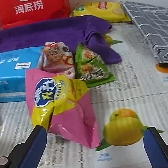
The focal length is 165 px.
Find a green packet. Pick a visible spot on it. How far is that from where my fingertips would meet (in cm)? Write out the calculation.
Where the fingertips would meet: at (96, 131), depth ≈ 12.9 cm
Green packet: at (91, 64), depth ≈ 24.7 cm
Ahead = object depth - fingertip depth = 24.7 - 12.9 = 11.8 cm
Right of the fingertips ≈ -0.6 cm
Down from the fingertips ≈ -6.8 cm
Distance = √(ahead² + right² + down²) = √(11.8² + (-0.6)² + (-6.8)²) = 13.6 cm
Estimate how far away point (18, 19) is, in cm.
44.9
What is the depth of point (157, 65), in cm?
29.7
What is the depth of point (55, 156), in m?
0.18
